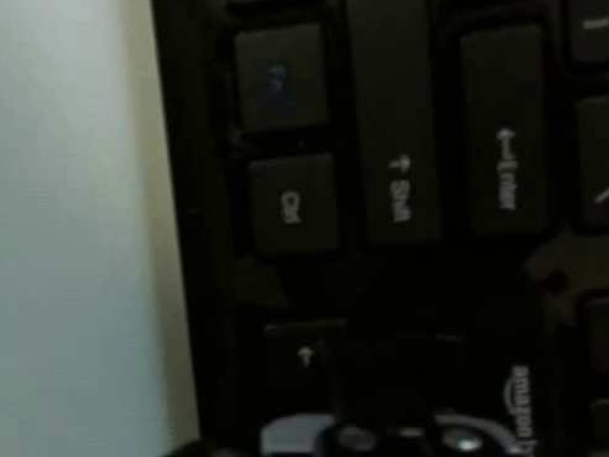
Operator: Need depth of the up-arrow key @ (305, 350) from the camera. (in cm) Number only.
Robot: 17.8
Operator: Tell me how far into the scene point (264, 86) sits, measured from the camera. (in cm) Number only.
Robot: 17.4
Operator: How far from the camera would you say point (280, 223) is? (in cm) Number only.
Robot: 17.6
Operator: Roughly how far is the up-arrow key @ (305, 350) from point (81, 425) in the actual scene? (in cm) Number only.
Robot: 5.6
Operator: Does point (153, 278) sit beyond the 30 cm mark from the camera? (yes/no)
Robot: no
